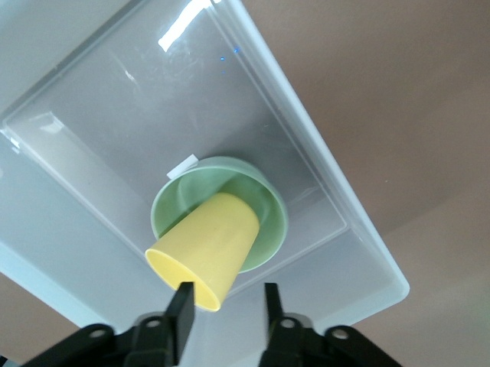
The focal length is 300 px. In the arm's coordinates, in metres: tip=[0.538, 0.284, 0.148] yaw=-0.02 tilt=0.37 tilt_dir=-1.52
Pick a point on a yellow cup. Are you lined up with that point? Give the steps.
Yellow cup: pixel (208, 245)
Where the gripper would land: (232, 182)
Error right in the picture ≈ -0.019 m
Error up in the picture ≈ -0.019 m
Picture right, in the arm's axes = (cos(yaw), sin(yaw)) = (cos(-0.02), sin(-0.02)) = (1.000, -0.020)
Picture up, in the arm's axes = (-sin(yaw), cos(yaw)) = (0.020, 1.000)
Move = error right × picture right + error up × picture up = -0.019 × (1.000, -0.020) + (-0.019) × (0.020, 1.000) = (-0.019, -0.019) m
Goal = tip + move = (0.538, 0.284) + (-0.019, -0.019) = (0.519, 0.265) m
Length of the move = √((-0.019)² + (-0.019)²) = 0.027 m
Lined up (within 0.02 m)? 0.027 ≥ 0.02, so no
